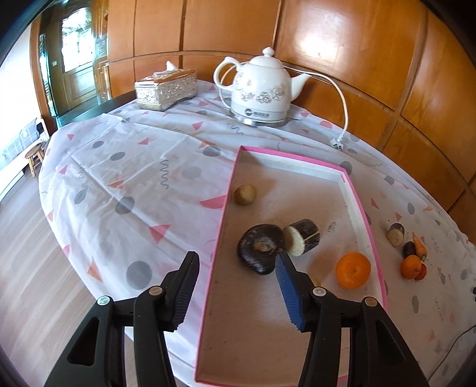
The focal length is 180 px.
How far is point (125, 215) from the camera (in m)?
0.20
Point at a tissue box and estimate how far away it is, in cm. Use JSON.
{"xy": [167, 88], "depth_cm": 39.8}
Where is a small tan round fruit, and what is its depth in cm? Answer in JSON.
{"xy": [245, 194], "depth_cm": 21.8}
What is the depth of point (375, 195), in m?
0.30
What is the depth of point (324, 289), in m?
0.07
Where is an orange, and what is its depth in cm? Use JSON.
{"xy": [353, 270], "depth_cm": 15.1}
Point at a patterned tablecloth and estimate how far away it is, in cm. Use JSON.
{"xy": [125, 167], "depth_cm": 26.4}
